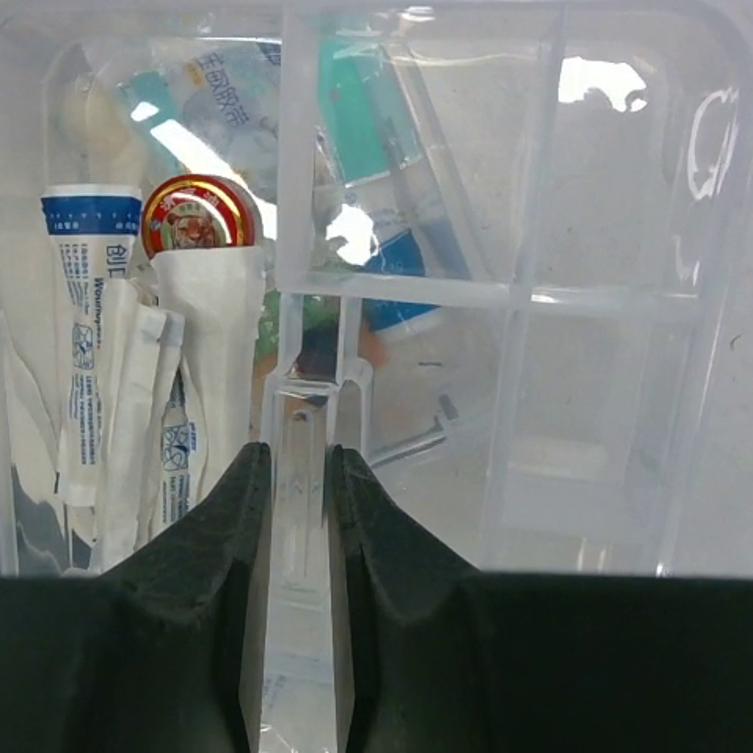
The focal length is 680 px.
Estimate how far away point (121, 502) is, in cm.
16.6
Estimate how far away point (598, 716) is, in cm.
3.0
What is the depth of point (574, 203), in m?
0.323
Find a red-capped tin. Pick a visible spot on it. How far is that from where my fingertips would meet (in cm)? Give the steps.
Where the fingertips would meet: pixel (299, 459), depth: about 14.9 cm
Red-capped tin: pixel (200, 215), depth: about 15.4 cm
Forward = object depth - fingertip depth = 15.4 - 14.9 = 0.5 cm
Right of the fingertips: about -2.3 cm
Down from the fingertips: about -5.4 cm
Distance = sqrt(forward^2 + right^2 + down^2) = sqrt(0.5^2 + (-2.3)^2 + (-5.4)^2) = 5.9 cm
